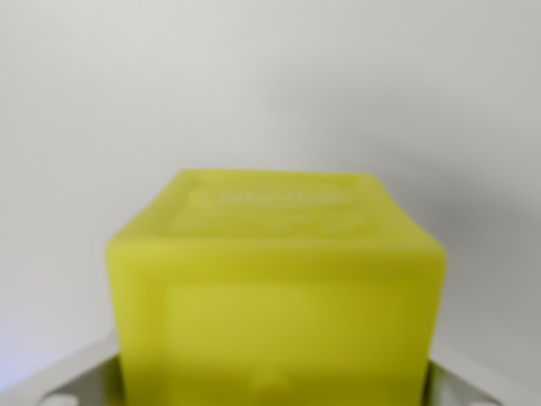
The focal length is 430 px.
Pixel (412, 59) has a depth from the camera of 32.4 cm.
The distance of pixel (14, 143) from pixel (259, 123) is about 19.4 cm.
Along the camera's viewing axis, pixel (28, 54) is 32.3 cm out.
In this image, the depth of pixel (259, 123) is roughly 33.8 cm.
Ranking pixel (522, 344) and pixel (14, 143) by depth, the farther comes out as pixel (522, 344).
